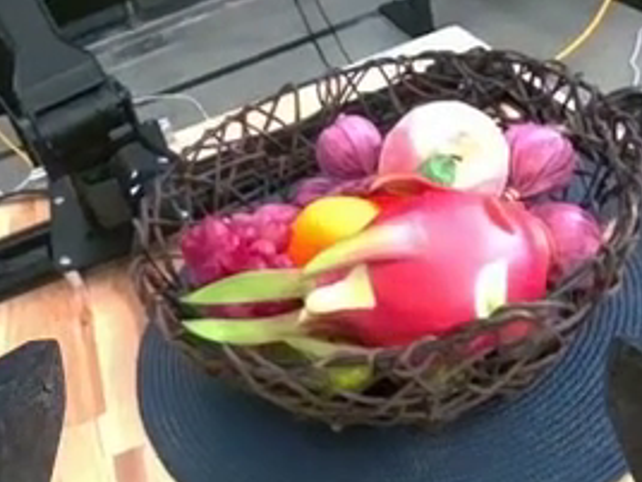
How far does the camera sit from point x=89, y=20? Looks like 3.734 metres.
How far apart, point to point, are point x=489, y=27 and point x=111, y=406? It comes to 2.496 metres.
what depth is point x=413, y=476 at Point x=413, y=476 sits about 0.425 metres away.
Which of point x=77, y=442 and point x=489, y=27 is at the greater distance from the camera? It would be point x=489, y=27.
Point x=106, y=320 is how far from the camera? Close to 0.602 metres.
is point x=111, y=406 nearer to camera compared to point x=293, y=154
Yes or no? Yes
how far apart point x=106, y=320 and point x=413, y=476 Estimated: 0.288 metres.
